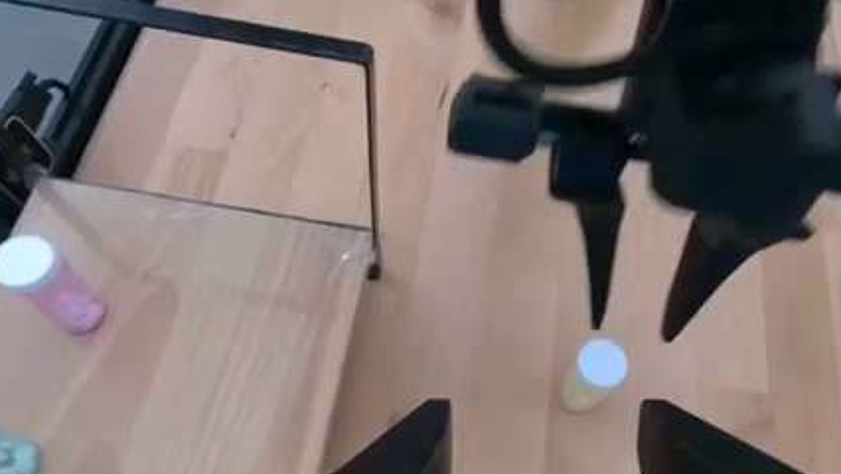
* **the pink bottle near <32, 271> - width:** 23 mm
* **the pink bottle near <32, 271> span:** 62 mm
* **sensor-to-pink bottle near <32, 271> distance:** 280 mm
